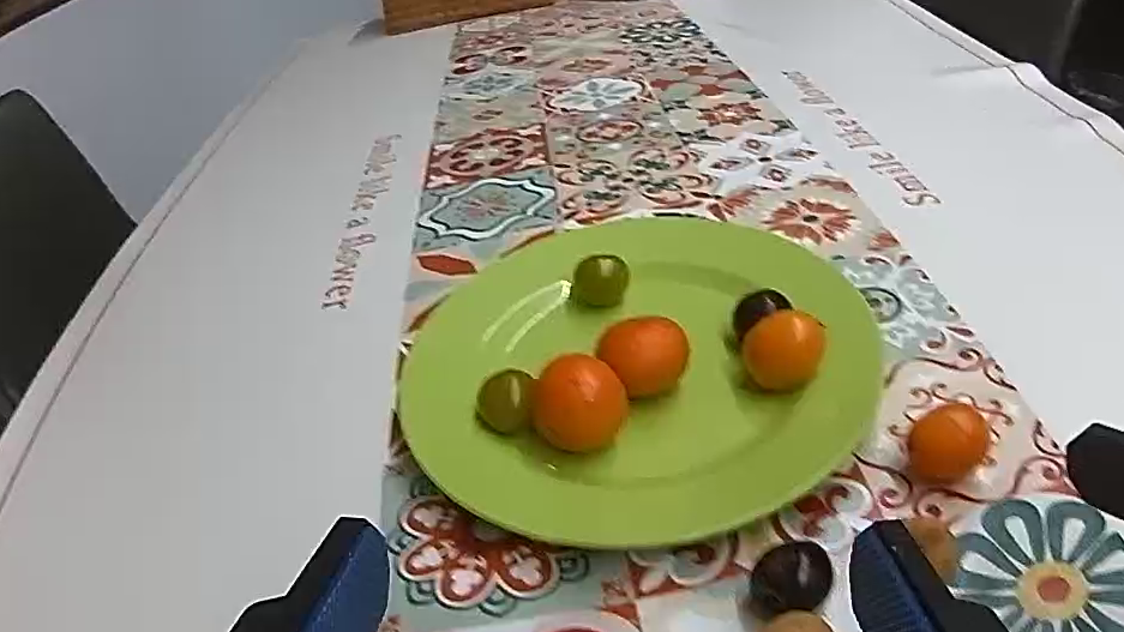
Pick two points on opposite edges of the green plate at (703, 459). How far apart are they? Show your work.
True size ~ 21.5 cm
Edge pixels: (401, 381), (881, 381)
Size in pixels = 881 - 401 = 480 px
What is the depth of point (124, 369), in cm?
40.8
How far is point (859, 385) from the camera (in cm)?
29.9
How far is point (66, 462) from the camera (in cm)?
34.3
